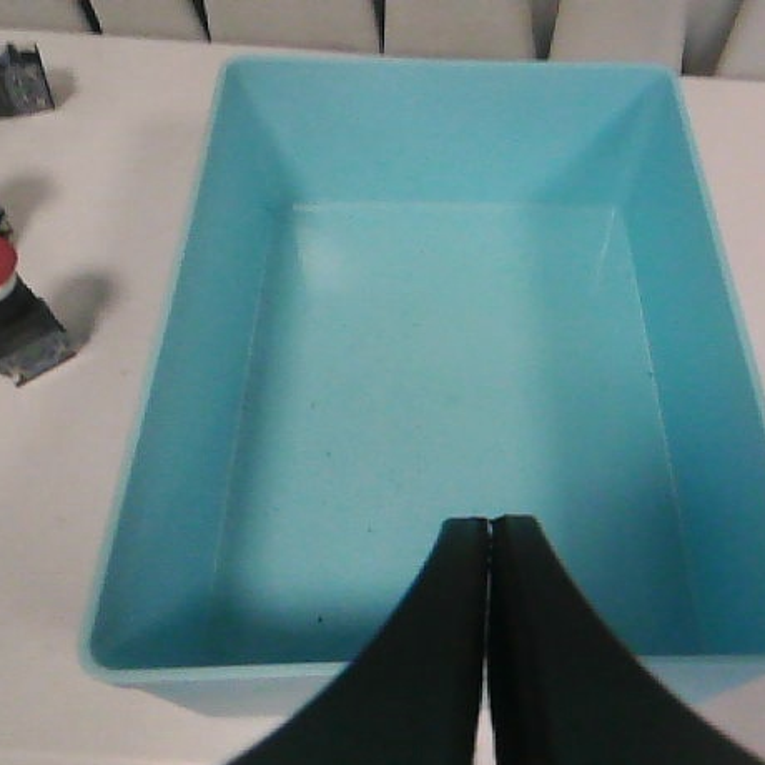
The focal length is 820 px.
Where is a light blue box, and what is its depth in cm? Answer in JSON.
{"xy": [453, 303], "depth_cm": 45.9}
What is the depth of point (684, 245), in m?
0.398
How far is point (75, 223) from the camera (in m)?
0.486
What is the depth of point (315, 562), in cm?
36.7
